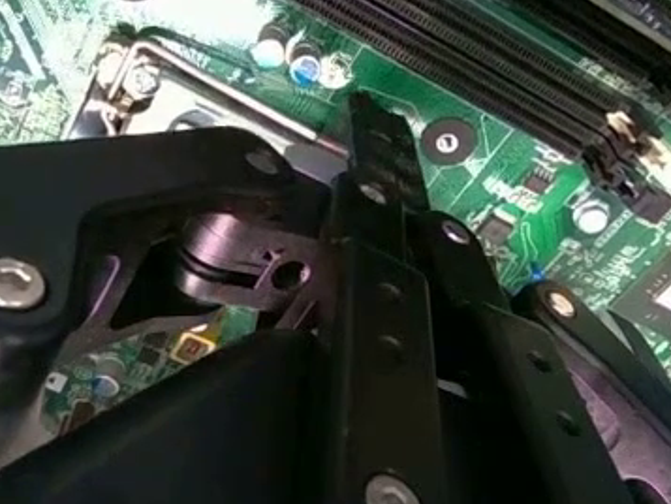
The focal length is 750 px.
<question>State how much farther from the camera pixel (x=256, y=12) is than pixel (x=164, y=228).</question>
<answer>Roughly 2 inches</answer>
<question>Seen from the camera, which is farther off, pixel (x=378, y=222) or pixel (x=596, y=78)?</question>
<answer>Pixel (x=596, y=78)</answer>
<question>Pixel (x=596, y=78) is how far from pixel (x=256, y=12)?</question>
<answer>Roughly 3 inches</answer>
